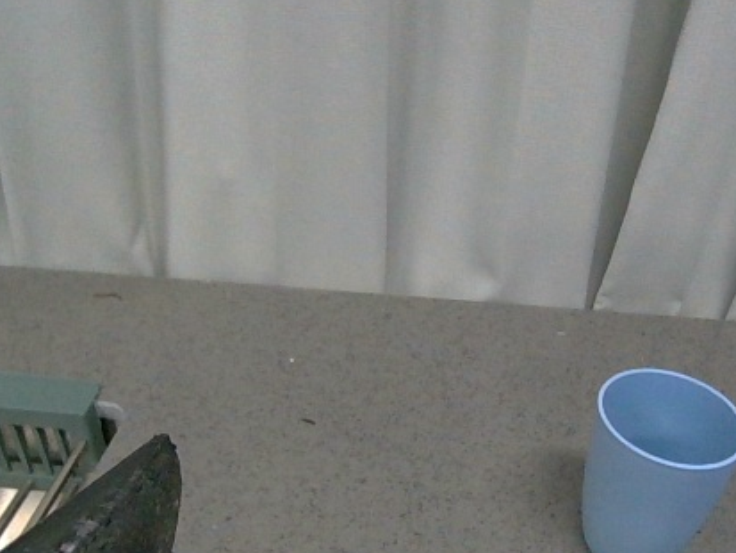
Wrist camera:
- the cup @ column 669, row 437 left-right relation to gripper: right
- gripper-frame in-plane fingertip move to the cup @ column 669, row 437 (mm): 150 to the right / 199 down
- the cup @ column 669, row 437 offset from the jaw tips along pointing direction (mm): 260
